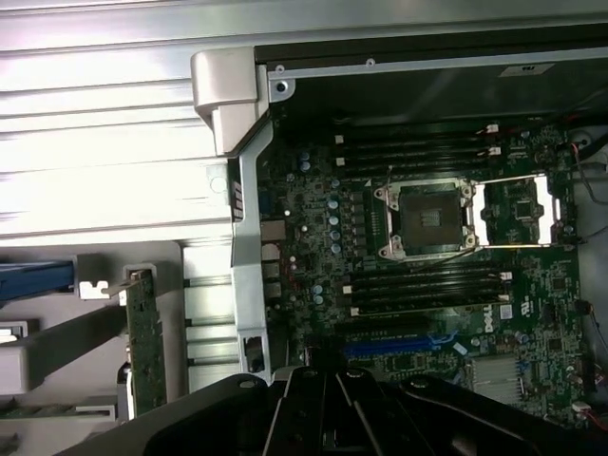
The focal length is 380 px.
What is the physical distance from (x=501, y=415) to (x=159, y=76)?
0.40 meters

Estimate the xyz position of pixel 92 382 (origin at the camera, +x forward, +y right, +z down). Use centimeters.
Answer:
(36.5, -20.8, 14.8)

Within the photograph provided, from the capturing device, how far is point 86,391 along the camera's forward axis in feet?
1.20

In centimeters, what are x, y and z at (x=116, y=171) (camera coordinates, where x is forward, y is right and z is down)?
(37.0, -18.6, -6.1)

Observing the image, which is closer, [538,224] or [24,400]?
[538,224]

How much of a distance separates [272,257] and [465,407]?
246mm

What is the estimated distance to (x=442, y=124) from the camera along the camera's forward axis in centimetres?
35.2

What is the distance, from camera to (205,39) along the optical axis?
369mm

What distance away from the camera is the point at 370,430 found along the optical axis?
0.257ft

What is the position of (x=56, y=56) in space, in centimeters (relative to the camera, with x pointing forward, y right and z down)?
(36.9, -24.6, -17.6)

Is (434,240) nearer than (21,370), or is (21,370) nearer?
(21,370)

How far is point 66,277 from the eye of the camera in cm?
31.9

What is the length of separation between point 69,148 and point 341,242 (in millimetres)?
285

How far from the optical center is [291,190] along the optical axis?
35.1 centimetres

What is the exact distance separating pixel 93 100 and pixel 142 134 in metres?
0.06

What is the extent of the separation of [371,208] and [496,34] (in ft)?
0.58

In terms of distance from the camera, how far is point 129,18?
14.55 inches

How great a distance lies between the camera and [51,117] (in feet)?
1.21

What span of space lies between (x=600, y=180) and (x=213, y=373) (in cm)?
43.6

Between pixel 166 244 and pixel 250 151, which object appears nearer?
pixel 250 151

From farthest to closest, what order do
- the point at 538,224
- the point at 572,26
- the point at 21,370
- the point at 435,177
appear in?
the point at 435,177 > the point at 538,224 > the point at 21,370 > the point at 572,26

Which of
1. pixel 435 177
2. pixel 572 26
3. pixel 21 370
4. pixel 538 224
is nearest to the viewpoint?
pixel 572 26

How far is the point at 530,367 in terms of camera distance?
359 millimetres
